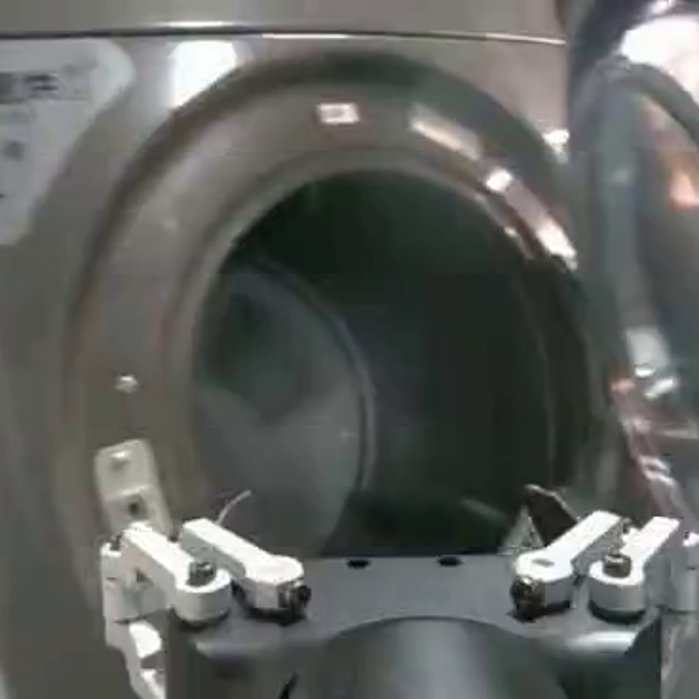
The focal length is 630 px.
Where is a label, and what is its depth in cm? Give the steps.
Pixel: (12, 95)
Endpoints: (21, 40), (26, 230)
Size in the image = sqrt((26 - 21)^2 + (230 - 40)^2) = 190 px
Physical size: about 11.9 cm
Distance = focal length * physical size / size in the image = 630 * 11.9 / 190 = 39.5 cm
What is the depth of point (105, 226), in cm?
41.9
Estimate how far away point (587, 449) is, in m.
0.613
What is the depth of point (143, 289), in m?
0.428
